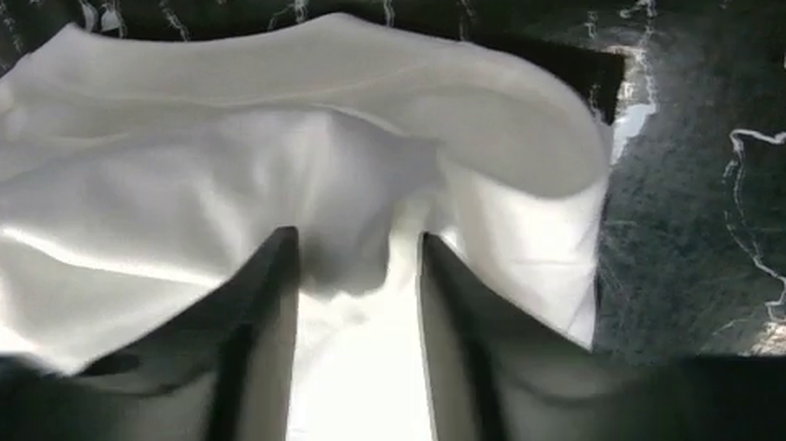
Input: my fingertips and the white cloth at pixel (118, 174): how far apart?
(A) 0.008 m (B) 0.031 m (C) 0.015 m (D) 0.063 m
Output: D
